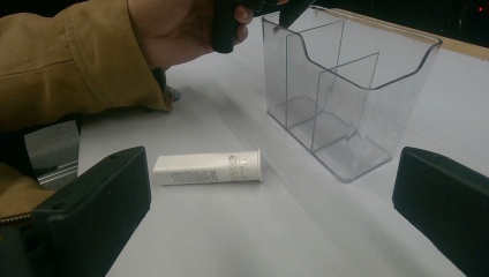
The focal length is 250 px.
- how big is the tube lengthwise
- 8.6 cm
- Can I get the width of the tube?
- 2.4 cm
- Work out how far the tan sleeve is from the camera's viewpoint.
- 24.2 cm
